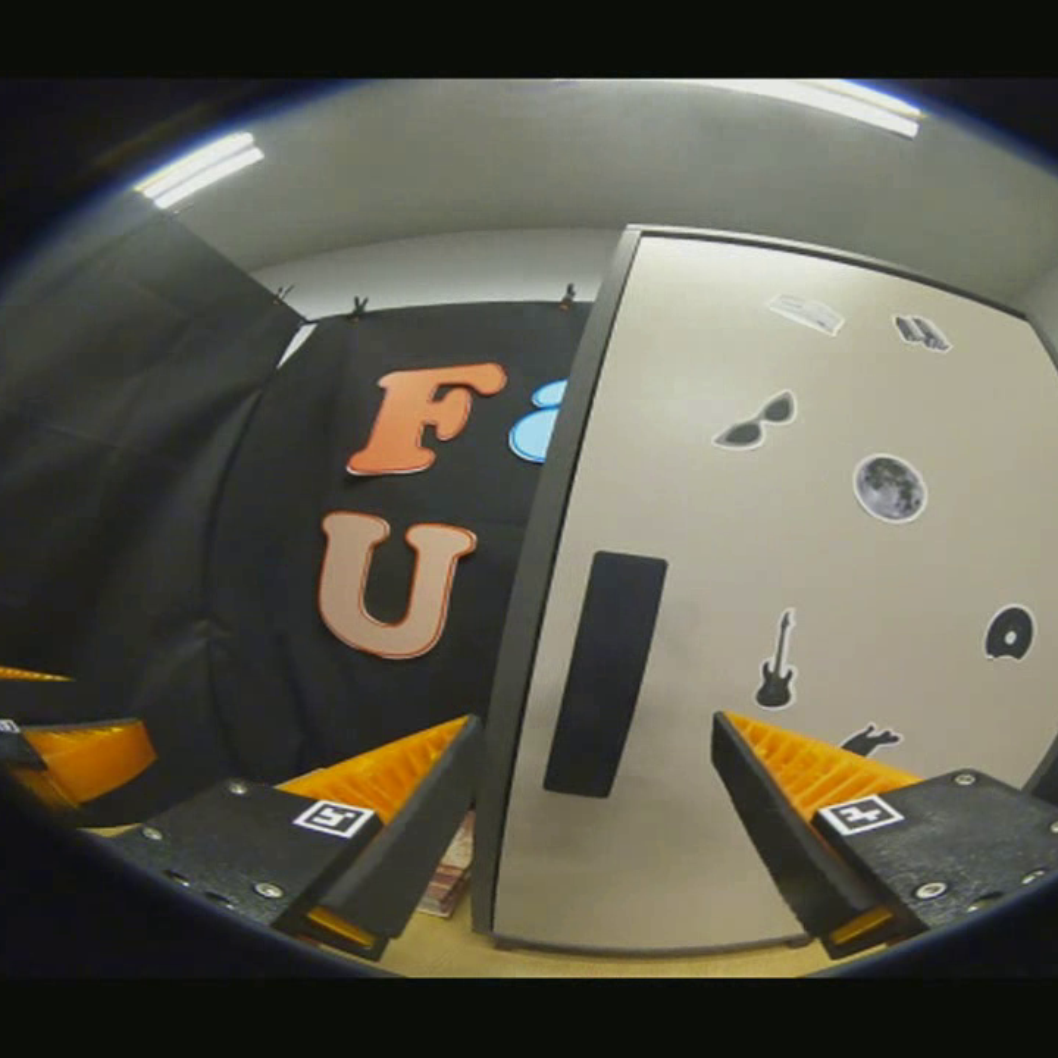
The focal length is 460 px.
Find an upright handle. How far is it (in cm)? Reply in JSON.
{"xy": [606, 673], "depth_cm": 21.6}
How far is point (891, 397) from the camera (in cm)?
23.6
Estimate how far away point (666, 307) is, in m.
0.265
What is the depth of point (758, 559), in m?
0.224
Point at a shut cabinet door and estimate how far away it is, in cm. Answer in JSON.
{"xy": [830, 588], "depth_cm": 21.7}
